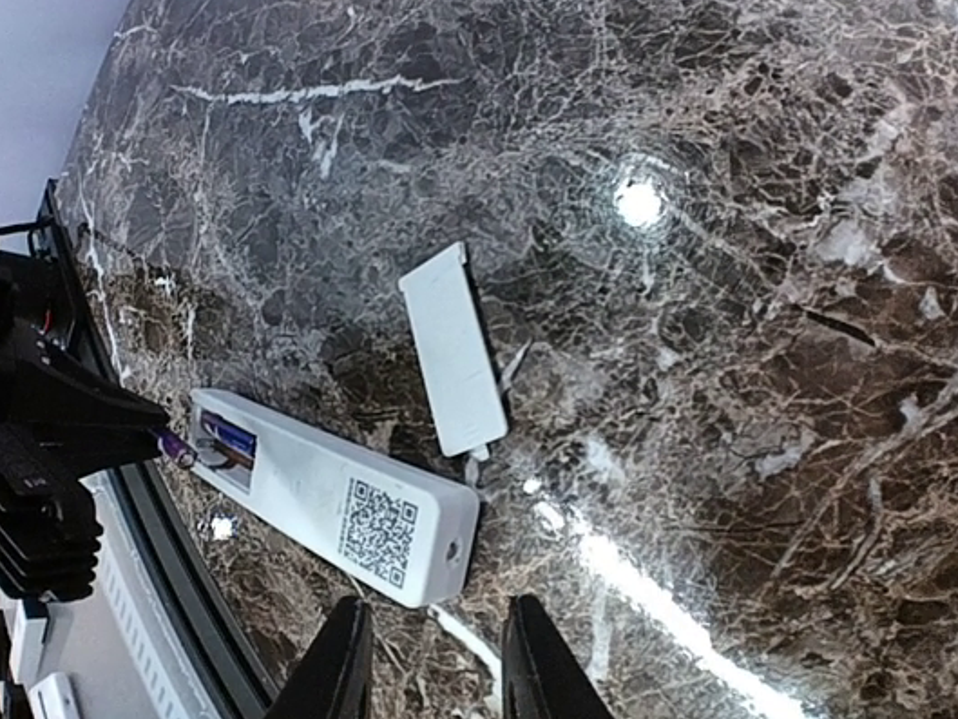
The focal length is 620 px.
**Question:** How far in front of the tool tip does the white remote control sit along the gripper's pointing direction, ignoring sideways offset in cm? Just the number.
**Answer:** 6.6

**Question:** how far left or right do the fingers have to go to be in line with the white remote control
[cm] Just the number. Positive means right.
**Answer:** -1.8

